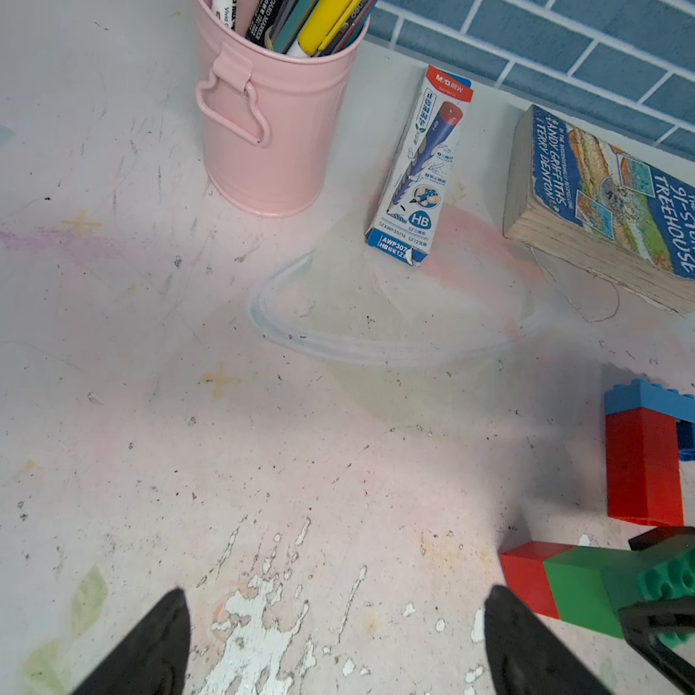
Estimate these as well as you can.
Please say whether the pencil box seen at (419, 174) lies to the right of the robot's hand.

yes

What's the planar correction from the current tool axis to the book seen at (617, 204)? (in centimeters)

right 25.6 cm; up 5.5 cm

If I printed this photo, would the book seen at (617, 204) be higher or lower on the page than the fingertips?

higher

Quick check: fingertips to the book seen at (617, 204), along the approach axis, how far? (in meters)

0.319 m

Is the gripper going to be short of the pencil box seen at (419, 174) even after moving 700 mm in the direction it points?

no

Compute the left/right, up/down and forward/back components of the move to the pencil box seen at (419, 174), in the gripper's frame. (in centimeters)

right 7.0 cm; up 7.8 cm; forward 30.2 cm

